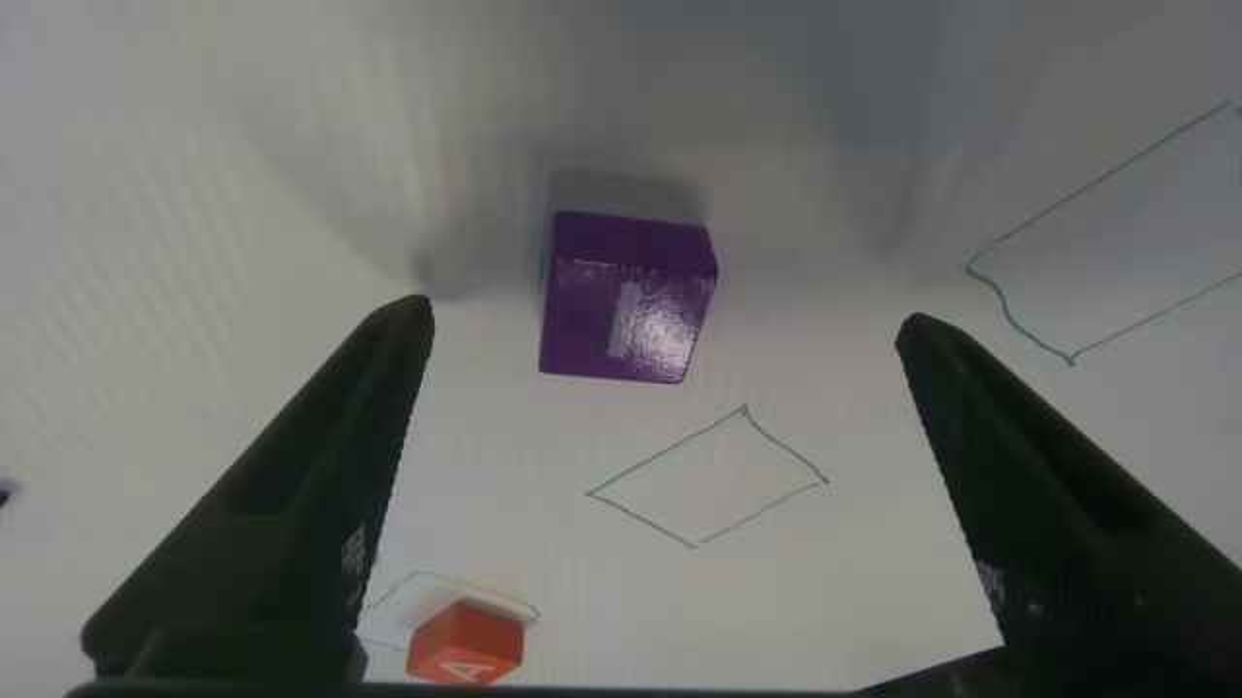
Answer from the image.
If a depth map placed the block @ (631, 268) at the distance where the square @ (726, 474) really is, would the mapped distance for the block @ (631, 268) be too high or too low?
too high
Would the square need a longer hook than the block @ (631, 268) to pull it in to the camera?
yes
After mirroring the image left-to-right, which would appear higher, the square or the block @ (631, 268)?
the block
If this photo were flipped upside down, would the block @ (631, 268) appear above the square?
no
